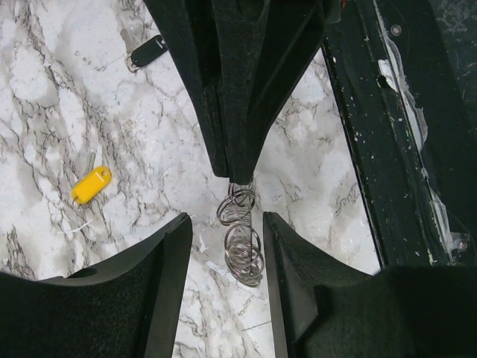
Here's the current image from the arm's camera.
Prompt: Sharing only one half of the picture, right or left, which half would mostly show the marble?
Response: left

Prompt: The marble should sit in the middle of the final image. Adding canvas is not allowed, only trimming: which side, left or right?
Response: right

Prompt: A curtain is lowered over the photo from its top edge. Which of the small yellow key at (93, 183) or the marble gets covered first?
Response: the marble

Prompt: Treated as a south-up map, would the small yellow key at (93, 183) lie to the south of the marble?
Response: no

